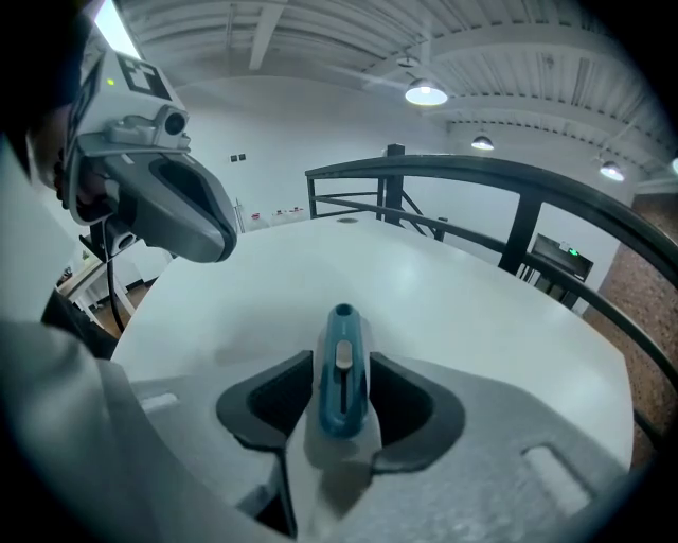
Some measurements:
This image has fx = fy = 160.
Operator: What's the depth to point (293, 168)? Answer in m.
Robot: 2.230 m.
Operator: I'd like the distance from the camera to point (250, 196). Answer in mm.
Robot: 2133 mm.
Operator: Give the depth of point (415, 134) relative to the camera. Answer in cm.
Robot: 278.9 cm.
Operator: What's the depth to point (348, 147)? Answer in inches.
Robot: 95.5 in.
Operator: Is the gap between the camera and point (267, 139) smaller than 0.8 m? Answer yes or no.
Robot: No.
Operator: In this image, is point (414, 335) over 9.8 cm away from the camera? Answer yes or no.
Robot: Yes.
